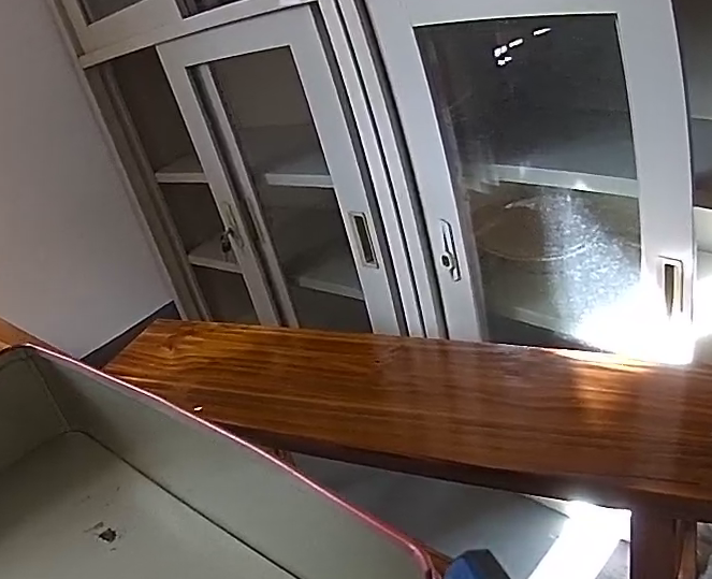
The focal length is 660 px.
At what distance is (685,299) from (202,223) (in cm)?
121.5

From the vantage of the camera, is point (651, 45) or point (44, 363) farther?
point (651, 45)

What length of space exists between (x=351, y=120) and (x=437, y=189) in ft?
0.59

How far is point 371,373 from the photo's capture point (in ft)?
2.88

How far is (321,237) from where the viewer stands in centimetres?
133.4

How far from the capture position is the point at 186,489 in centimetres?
23.7

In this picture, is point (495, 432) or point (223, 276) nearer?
point (495, 432)

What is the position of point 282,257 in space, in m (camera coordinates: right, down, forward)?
(-0.154, -0.069, 1.410)

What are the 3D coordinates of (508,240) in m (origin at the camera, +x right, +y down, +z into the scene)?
(0.234, -0.078, 0.993)

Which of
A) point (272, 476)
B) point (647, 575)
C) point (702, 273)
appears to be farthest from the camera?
point (702, 273)

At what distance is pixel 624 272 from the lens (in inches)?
34.03

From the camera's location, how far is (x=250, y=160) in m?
1.31

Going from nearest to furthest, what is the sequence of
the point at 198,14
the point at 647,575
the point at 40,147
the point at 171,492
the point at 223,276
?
the point at 171,492 → the point at 647,575 → the point at 198,14 → the point at 40,147 → the point at 223,276

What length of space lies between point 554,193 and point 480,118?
0.14 m

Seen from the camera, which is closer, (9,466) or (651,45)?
(9,466)

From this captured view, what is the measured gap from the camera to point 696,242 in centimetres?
76.9

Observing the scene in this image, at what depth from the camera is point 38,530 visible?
0.791ft

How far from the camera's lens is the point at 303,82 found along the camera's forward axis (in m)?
1.04

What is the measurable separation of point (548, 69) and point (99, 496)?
74.1cm

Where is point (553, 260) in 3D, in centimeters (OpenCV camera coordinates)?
(29.3, -4.8, 95.0)

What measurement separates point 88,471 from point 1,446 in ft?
0.17

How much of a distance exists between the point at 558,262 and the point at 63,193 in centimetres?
112.4

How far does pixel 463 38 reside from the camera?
83.0 centimetres
